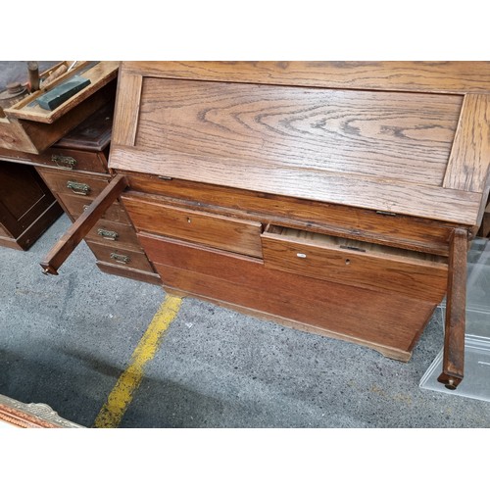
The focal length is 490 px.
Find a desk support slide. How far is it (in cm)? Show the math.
Position in the image: (455, 311)
Edges: (451, 389), (459, 228)
Size in the image = √((459 - 451)² + (389 - 228)²) = 161 px
True size ≈ 29.9 cm
Distance = focal length · true size / size in the image = 490 · 29.9 / 161 = 91.0 cm
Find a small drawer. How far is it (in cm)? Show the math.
Position in the image: (356, 263)
Edges: (262, 241), (446, 280)
Size in the image = √((446 - 262)² + (280 - 241)²) = 188 px
True size ≈ 46.8 cm
Distance = focal length · true size / size in the image = 490 · 46.8 / 188 = 122.0 cm
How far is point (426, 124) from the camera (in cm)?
105.7
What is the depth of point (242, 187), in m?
1.192
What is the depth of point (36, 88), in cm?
136.1
